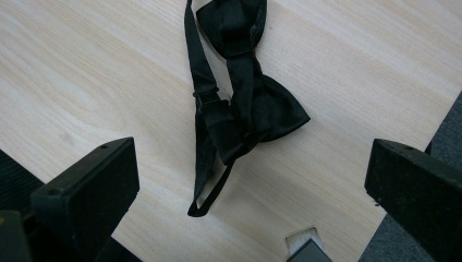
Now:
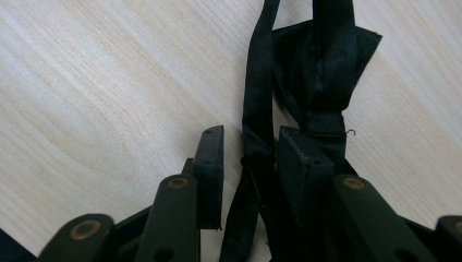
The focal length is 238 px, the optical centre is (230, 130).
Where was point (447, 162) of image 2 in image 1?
[365, 69]
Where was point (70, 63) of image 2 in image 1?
[80, 62]
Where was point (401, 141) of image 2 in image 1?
[320, 61]
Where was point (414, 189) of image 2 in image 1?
[344, 96]
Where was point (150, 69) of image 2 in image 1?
[128, 53]
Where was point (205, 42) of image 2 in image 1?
[160, 29]
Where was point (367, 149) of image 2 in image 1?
[294, 73]
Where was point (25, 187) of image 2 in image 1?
[56, 149]
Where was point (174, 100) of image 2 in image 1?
[146, 70]
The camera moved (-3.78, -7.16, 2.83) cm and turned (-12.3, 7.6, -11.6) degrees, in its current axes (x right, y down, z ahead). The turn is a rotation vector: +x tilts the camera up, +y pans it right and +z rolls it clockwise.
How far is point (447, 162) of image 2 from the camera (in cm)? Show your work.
Match in image 1: (365, 69)
Lens distortion: small
Without the rotation = (365, 69) rotated by (12.3, -7.6, 11.6) degrees = (348, 44)
Disparity in y = 44 - 162 = -118 px
Pixels from centre = 44 - 130 = -86 px
Depth = (focal length * move down - pixels from centre * move ahead) / disparity = (238 * (-7.16) - (-86) * 2.83) / (-118) = (-1704.08 - (-243.38)) / (-118) = -1460.7 / (-118) = 12.4 cm
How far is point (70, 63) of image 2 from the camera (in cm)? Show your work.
Match in image 1: (80, 62)
Lens distortion: small
Without the rotation = (80, 62) rotated by (12.3, -7.6, 11.6) degrees = (38, -49)
Disparity in y = -49 - 63 = -112 px
Pixels from centre = -49 - 130 = -179 px
Depth = (focal length * move down - pixels from centre * move ahead) / disparity = (238 * (-7.16) - (-179) * 2.83) / (-112) = (-1704.08 - (-506.57)) / (-112) = -1197.51 / (-112) = 10.7 cm
